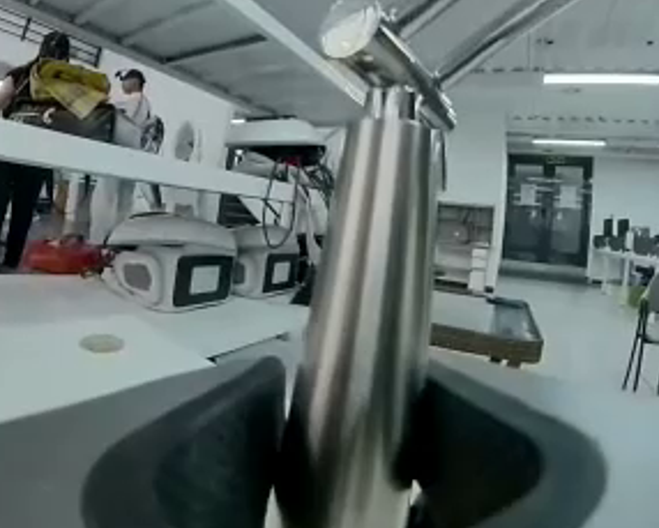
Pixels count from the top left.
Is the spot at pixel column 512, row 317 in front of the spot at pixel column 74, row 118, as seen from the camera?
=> No.
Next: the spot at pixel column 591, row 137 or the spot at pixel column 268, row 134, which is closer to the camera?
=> Looking at the spot at pixel column 591, row 137 and the spot at pixel column 268, row 134, what sits nearer the lens is the spot at pixel column 268, row 134.
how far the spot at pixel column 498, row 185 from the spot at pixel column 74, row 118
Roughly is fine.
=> Going straight from the spot at pixel column 498, row 185 to the spot at pixel column 74, row 118 covers 16 feet.
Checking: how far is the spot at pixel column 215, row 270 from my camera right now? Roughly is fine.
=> Relative to the camera, the spot at pixel column 215, row 270 sits at a depth of 3 feet.
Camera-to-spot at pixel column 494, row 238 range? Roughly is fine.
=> The z-distance from the camera to the spot at pixel column 494, row 238 is 15 feet.
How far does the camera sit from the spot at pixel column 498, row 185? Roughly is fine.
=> Along the camera's viewing axis, the spot at pixel column 498, row 185 is 14 feet out.
